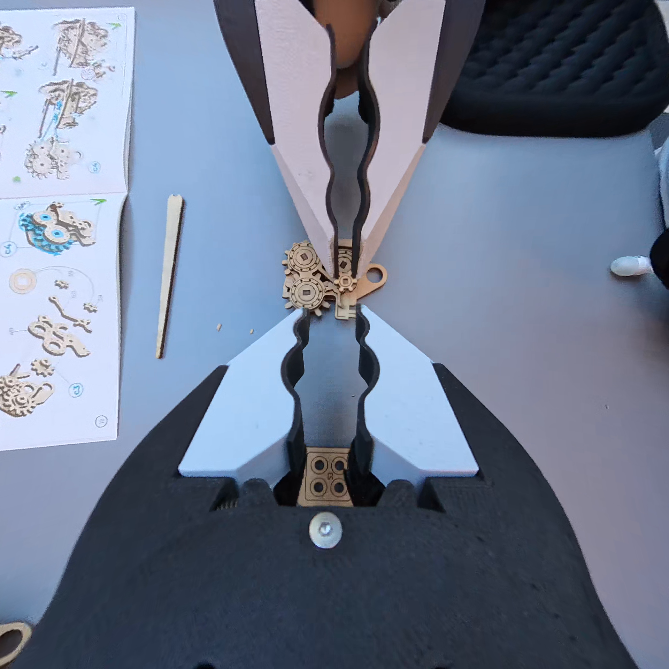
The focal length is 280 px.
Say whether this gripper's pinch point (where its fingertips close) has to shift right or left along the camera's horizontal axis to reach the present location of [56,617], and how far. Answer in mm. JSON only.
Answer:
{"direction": "left", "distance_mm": 43}

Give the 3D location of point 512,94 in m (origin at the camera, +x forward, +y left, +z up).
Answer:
(0.183, -0.116, 0.157)

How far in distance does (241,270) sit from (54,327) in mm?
110

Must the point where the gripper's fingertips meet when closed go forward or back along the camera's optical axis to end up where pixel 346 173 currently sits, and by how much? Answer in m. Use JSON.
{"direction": "forward", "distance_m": 0.037}

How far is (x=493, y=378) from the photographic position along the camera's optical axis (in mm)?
168

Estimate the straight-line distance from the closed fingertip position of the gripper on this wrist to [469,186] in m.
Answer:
0.132

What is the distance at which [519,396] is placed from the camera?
0.547 feet

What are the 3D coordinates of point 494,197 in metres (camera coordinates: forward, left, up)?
(0.191, -0.109, 0.093)

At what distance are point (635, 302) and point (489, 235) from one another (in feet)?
0.331

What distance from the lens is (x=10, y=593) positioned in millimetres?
140

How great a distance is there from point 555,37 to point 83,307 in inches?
14.11

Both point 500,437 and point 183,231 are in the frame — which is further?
point 183,231

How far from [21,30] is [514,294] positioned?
39.0cm

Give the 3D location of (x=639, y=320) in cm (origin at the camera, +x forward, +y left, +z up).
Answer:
(17.7, -19.3, 0.9)

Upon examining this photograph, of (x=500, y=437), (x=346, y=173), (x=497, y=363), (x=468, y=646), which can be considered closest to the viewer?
(x=468, y=646)

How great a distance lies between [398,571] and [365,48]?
0.495 feet

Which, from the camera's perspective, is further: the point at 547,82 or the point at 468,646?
the point at 547,82

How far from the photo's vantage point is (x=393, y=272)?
0.586ft

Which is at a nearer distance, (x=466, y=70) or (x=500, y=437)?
(x=500, y=437)

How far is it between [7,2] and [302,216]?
0.300 meters

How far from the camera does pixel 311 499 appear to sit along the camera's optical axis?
15.1 cm

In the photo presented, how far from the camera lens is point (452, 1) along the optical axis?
0.096 m

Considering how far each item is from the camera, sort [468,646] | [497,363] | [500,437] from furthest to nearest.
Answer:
[497,363]
[500,437]
[468,646]

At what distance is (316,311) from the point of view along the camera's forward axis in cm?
16.5

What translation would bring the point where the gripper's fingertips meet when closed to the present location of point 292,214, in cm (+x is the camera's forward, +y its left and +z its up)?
(3.1, 2.7, 6.4)

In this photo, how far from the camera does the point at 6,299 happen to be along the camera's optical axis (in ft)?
0.532

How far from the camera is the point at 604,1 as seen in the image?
0.201 meters
